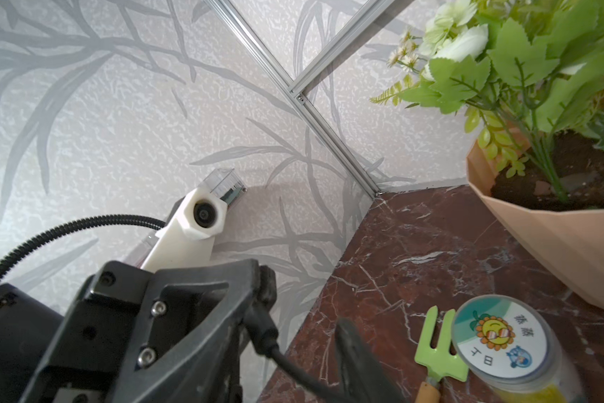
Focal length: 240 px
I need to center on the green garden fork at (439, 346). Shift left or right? Right.
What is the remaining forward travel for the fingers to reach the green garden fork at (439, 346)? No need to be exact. About 16 cm.
